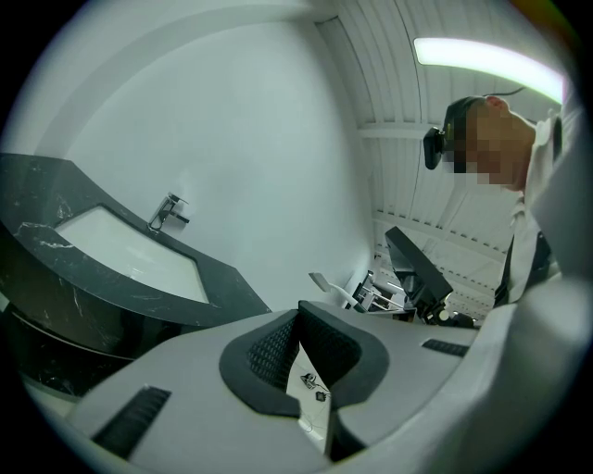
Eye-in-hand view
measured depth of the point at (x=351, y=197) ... 161.4 centimeters
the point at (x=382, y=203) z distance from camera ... 231.3 centimeters
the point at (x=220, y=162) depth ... 56.4 centimeters
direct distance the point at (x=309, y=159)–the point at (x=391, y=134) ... 102.7 centimeters
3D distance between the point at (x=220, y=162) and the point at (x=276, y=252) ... 68.1 centimeters
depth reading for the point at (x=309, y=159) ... 95.3 centimeters
